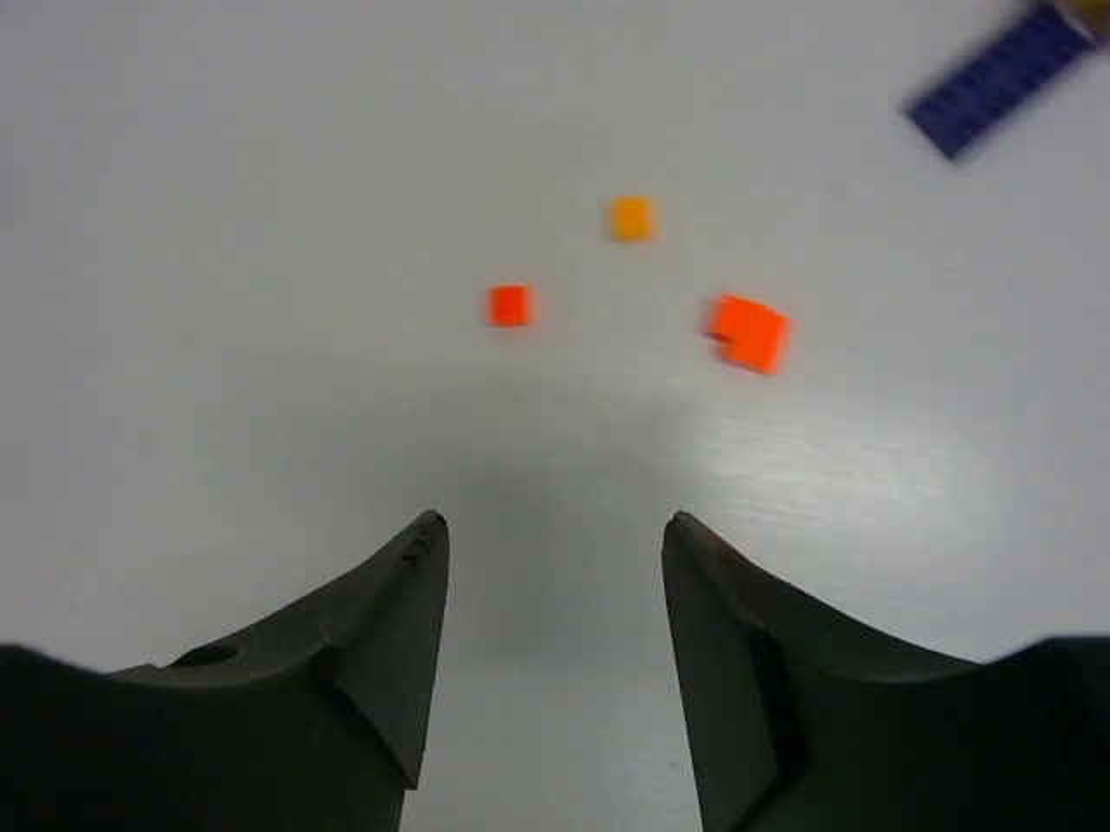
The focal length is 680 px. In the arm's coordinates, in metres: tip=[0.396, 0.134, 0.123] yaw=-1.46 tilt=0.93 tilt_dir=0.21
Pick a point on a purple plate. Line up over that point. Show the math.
Purple plate: at (1003, 82)
Spot straight below the gripper: (604, 502)
Gap right in the picture ≈ 0.161 m
Gap up in the picture ≈ 0.163 m
Picture right, in the arm's axes = (cos(yaw), sin(yaw)) = (cos(-1.46), sin(-1.46)) = (0.111, -0.994)
Picture up, in the arm's axes = (-sin(yaw), cos(yaw)) = (0.994, 0.111)
Move = gap right × picture right + gap up × picture up = 0.161 × (0.111, -0.994) + 0.163 × (0.994, 0.111) = (0.180, -0.142) m
Target = tip + move = (0.396, 0.134) + (0.180, -0.142) = (0.576, -0.008) m
Length of the move = √(0.180² + (-0.142)²) = 0.229 m
Lined up before the move (within 0.02 m)? 0.229 ≥ 0.02, so no
